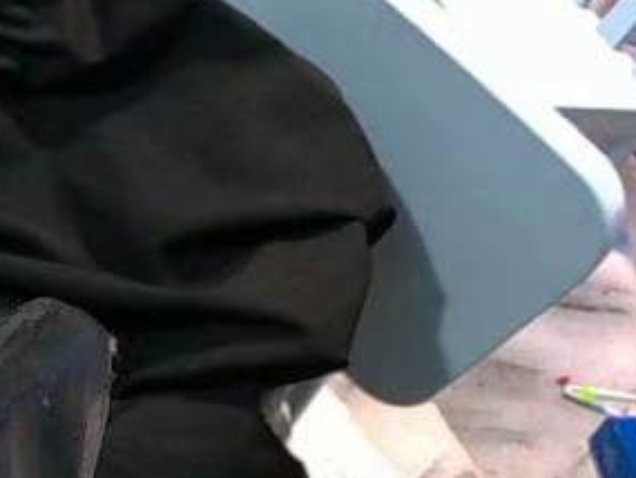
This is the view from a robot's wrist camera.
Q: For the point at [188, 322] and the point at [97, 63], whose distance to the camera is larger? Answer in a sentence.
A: I think the point at [97, 63].
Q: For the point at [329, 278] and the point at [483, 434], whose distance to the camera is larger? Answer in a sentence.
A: I think the point at [483, 434].
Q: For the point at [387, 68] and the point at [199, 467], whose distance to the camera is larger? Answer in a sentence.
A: I think the point at [387, 68].
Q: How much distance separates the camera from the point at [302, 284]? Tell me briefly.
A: Roughly 0.338 metres from the viewpoint.
